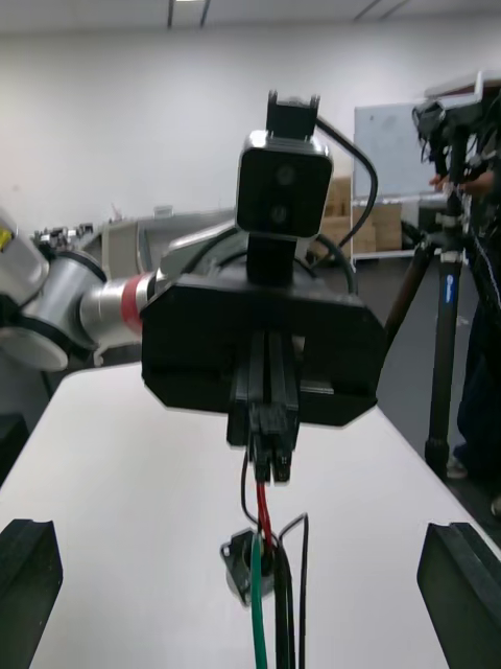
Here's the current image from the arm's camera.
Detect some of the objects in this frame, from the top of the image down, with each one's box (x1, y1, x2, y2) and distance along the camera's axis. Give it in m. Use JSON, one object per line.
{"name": "whiteboard", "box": [353, 103, 434, 199], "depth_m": 4.231}
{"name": "black tripod", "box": [385, 125, 471, 480], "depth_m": 0.898}
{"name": "cardboard box", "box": [325, 177, 352, 218], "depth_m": 4.606}
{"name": "cardboard box", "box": [353, 205, 402, 251], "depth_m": 4.596}

